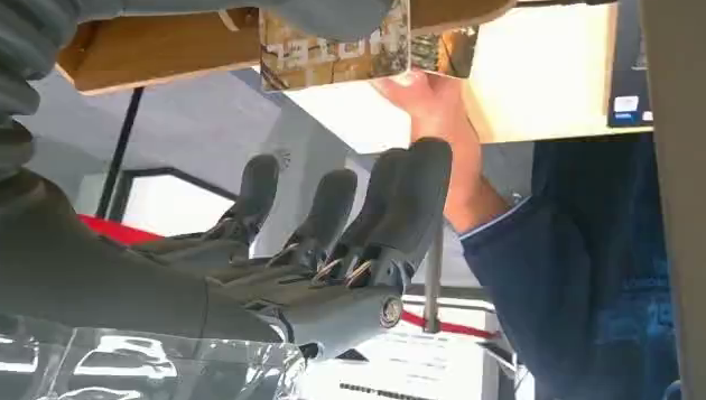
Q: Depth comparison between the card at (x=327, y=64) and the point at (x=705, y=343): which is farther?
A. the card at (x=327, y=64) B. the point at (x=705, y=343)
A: A. the card at (x=327, y=64)
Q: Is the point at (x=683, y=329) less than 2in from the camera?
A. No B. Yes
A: A. No
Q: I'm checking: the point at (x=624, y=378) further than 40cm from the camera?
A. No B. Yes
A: B. Yes
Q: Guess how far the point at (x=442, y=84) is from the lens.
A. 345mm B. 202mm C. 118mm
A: A. 345mm
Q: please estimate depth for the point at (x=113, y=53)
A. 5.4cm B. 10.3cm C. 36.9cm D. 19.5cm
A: D. 19.5cm
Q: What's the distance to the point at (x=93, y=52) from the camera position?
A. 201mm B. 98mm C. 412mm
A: A. 201mm
